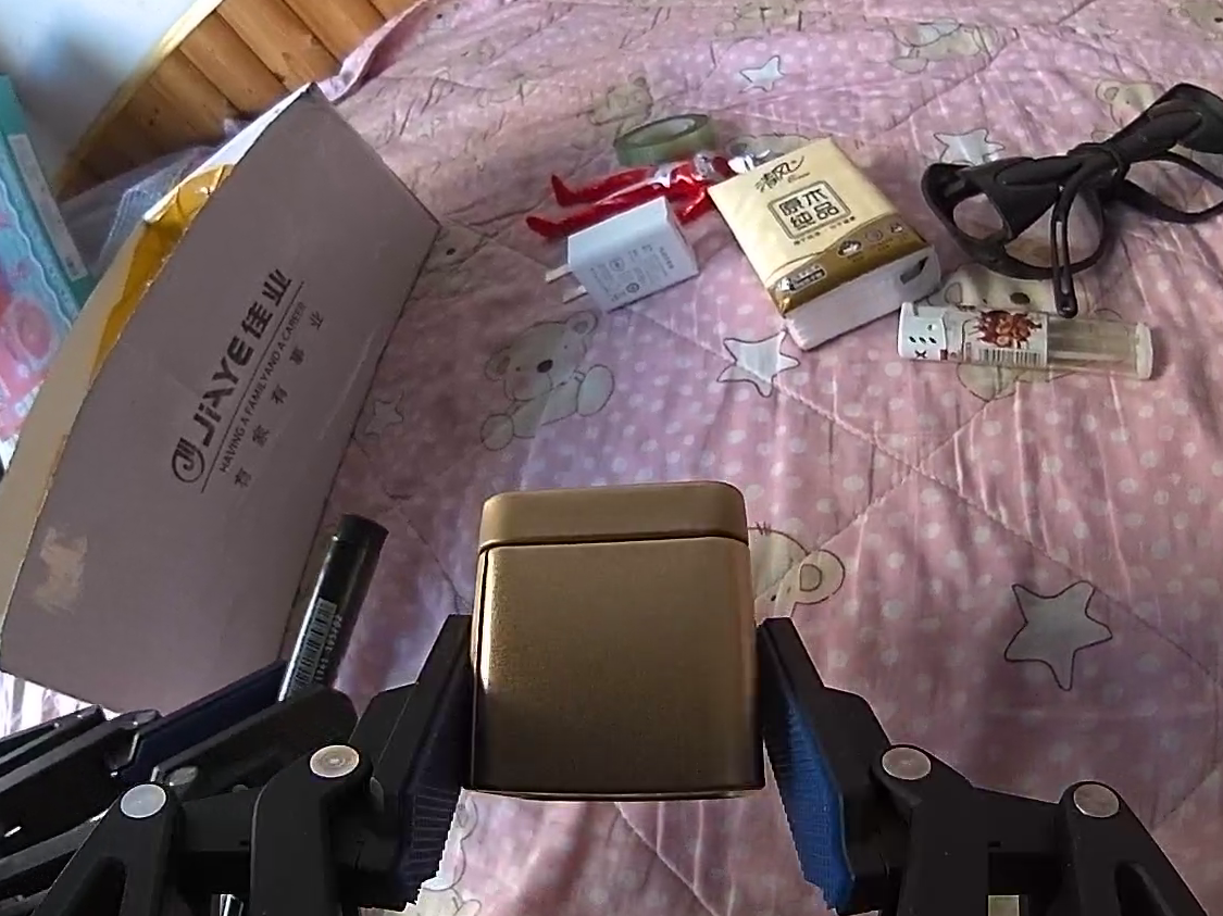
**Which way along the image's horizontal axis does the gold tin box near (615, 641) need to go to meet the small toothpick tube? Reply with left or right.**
right

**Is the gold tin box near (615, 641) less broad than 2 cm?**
no

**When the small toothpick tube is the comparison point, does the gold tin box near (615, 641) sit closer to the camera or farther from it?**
closer

